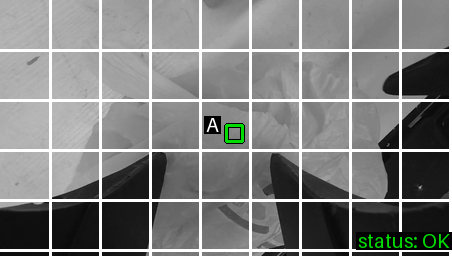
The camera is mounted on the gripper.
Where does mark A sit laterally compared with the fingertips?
1.2 cm to the right
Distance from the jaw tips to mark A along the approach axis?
1.2 cm
